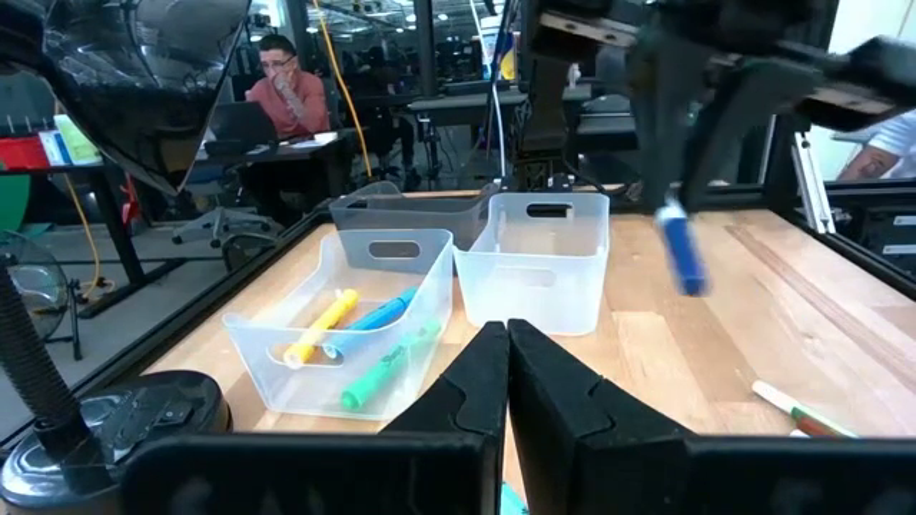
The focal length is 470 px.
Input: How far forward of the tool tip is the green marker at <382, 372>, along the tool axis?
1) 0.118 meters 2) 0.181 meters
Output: 2
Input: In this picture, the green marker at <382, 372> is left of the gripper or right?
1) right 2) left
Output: 2
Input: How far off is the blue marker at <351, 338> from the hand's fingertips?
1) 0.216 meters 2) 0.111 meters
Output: 1
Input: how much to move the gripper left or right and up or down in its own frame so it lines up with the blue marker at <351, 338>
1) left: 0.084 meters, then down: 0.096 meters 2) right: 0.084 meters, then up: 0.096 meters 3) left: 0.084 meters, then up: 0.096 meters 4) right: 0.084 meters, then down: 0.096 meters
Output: 1
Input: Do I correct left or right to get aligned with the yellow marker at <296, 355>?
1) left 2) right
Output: 1
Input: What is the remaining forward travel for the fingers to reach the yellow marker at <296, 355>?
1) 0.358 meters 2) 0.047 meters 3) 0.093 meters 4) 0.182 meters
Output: 4
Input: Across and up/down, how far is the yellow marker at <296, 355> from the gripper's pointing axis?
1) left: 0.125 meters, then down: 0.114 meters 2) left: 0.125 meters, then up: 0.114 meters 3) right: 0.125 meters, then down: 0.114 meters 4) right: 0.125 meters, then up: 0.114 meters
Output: 1
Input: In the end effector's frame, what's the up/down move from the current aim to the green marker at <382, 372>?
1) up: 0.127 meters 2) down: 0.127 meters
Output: 2
